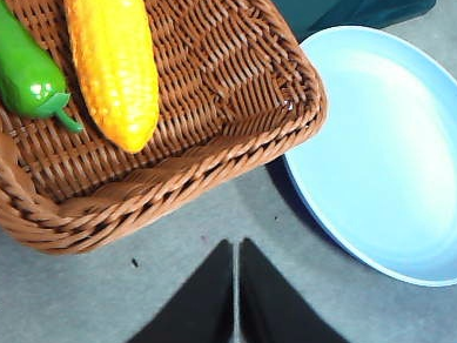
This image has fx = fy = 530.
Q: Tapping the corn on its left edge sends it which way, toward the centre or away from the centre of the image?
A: toward the centre
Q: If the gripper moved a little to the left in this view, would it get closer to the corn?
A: yes
